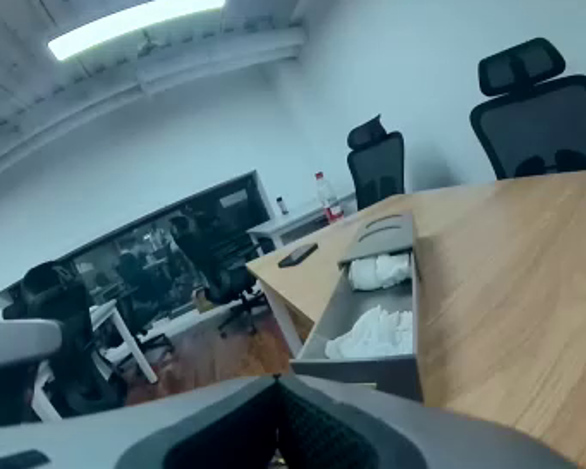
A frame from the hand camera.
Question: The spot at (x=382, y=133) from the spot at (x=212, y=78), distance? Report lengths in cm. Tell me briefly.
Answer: The real-world distance between the spot at (x=382, y=133) and the spot at (x=212, y=78) is approximately 227.4 cm.

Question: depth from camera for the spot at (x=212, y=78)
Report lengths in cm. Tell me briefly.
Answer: The spot at (x=212, y=78) appears at a camera distance of 278.3 cm.

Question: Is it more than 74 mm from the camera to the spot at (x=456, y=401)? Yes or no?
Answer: Yes.

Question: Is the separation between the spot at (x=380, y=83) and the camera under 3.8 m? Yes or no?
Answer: Yes.

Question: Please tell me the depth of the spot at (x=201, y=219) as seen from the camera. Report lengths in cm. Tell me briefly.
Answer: In camera coordinates, the spot at (x=201, y=219) has a depth of 292.6 cm.

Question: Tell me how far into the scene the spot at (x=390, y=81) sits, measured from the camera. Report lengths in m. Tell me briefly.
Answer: In this image, the depth of the spot at (x=390, y=81) is roughly 1.821 m.

